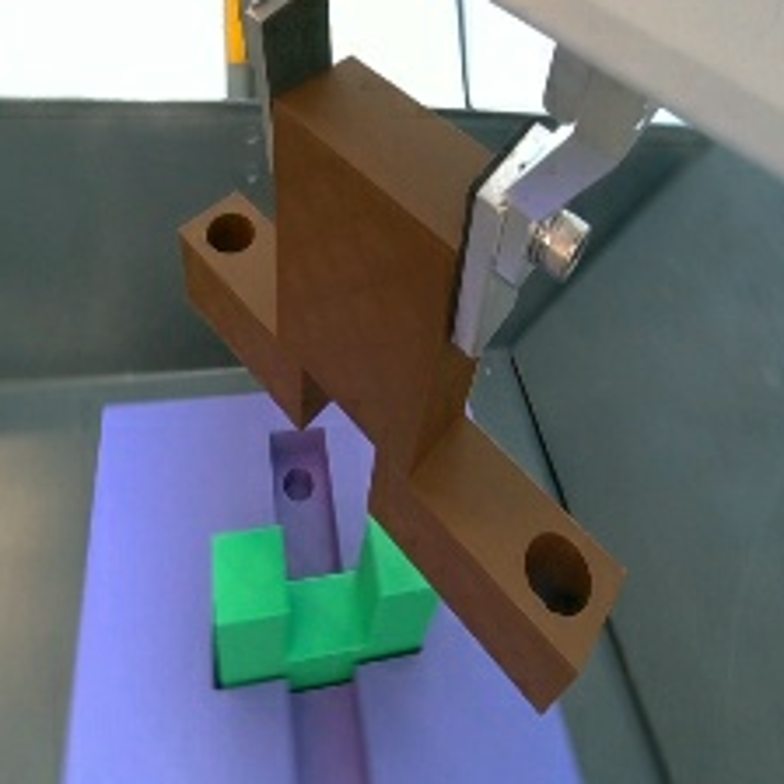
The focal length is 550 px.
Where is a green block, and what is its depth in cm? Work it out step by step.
Pixel: (250, 603)
Edges: (215, 607), (288, 607)
Size in pixels = 288 - 215 = 73 px
Real size ~ 3.0 cm
Distance from the camera = focal length * real size / size in pixels = 550 * 3.0 / 73 = 22.6 cm
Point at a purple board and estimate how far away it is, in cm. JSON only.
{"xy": [148, 712], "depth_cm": 24.7}
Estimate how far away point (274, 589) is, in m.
0.227
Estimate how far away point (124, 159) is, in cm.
34.1
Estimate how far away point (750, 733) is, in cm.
28.7
